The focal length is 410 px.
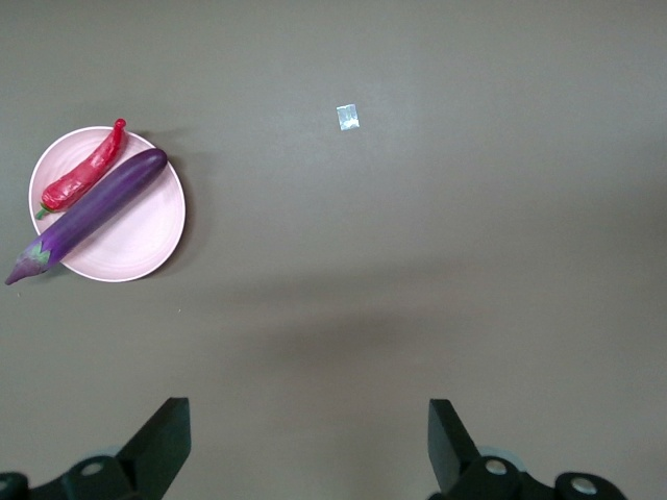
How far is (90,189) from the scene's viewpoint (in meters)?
0.521

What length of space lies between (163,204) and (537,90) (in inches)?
20.05

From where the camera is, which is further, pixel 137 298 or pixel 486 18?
pixel 137 298

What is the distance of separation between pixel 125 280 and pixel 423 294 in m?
0.400

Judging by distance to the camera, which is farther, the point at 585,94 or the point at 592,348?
the point at 592,348

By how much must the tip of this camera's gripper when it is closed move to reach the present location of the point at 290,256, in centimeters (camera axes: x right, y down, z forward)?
(-5.3, -5.9, 38.6)

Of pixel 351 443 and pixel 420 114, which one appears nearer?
pixel 420 114

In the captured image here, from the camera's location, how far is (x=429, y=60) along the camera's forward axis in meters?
0.509

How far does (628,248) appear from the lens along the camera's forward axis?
0.548 meters

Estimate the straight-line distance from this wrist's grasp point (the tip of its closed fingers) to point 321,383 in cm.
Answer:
43.5

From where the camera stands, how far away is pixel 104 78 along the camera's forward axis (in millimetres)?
512

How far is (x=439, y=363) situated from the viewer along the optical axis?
576 millimetres

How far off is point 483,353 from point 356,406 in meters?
0.197

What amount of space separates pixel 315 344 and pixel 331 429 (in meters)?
0.135

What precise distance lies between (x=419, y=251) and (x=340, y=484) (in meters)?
0.374

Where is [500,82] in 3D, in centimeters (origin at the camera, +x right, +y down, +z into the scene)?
(21.0, -22.0, 51.3)

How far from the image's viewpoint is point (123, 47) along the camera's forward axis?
0.506 meters

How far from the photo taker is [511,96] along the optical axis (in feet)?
1.693

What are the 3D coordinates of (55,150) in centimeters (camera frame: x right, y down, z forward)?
(-35.7, -13.2, 50.8)

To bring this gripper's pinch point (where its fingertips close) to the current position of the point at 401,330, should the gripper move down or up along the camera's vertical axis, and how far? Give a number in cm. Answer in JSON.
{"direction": "down", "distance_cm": 4.5}

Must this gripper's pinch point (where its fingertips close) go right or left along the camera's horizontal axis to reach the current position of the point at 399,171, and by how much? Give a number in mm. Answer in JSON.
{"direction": "right", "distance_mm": 93}

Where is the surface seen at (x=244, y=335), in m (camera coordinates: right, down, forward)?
(-0.130, 0.115, 0.569)

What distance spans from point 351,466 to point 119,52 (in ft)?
2.145

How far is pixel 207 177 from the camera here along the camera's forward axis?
0.534 metres

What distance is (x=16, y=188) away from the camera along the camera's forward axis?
53.6 cm
